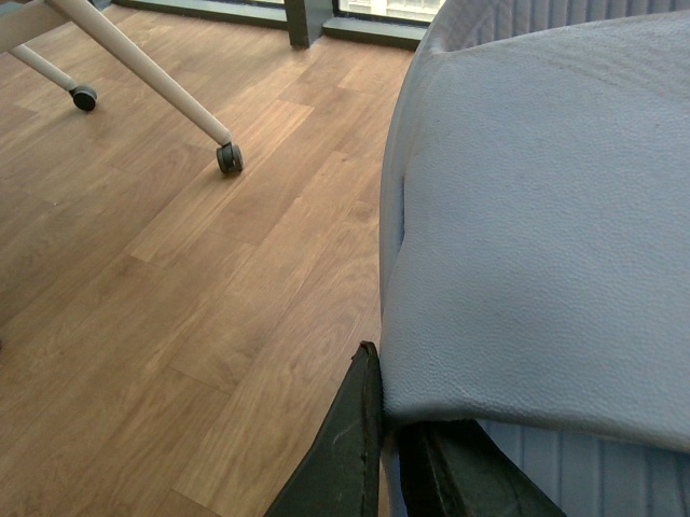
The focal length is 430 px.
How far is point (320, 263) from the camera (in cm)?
69.0
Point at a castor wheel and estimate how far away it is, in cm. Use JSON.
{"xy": [229, 155], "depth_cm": 83.5}
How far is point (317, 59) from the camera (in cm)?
113.3
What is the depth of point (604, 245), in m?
0.069
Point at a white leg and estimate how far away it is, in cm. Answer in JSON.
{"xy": [133, 58], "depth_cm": 62.5}
